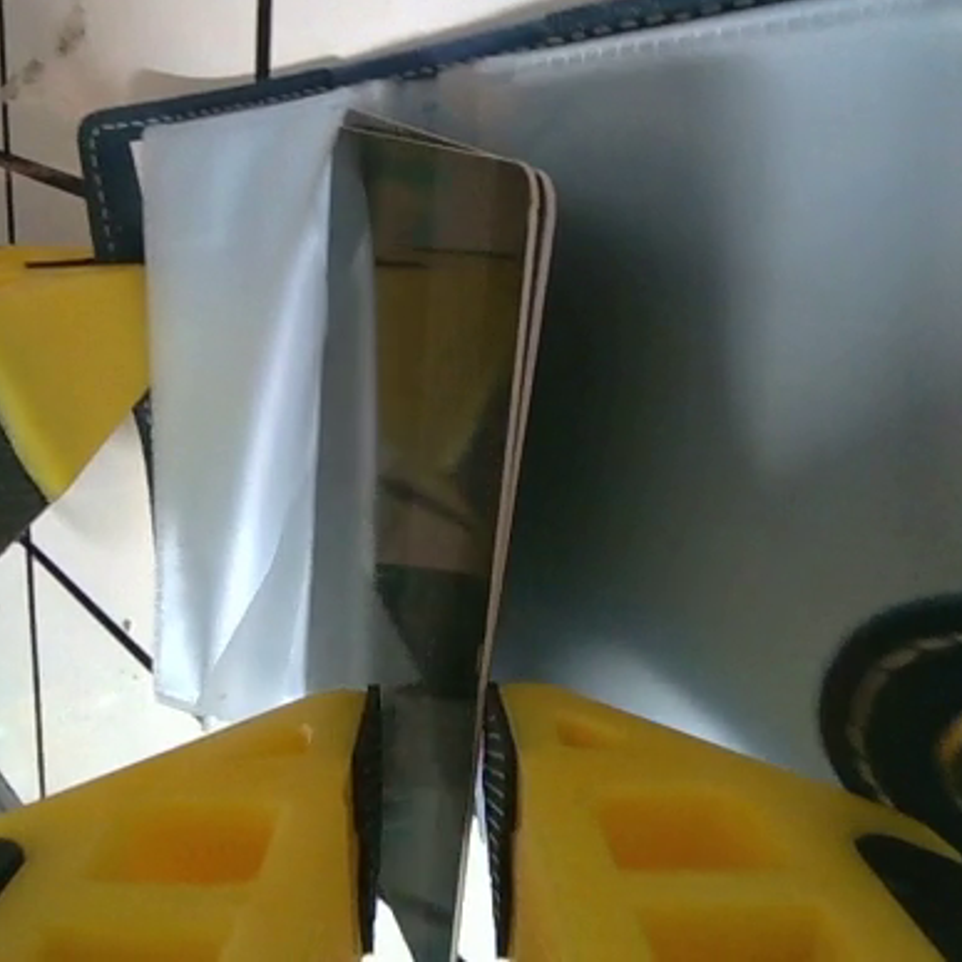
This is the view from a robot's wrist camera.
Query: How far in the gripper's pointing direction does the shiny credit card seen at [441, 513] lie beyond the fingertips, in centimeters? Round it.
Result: about 2cm
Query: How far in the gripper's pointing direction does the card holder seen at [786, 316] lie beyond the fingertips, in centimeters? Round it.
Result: about 2cm
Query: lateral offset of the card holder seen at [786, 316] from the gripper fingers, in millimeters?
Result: right by 34mm
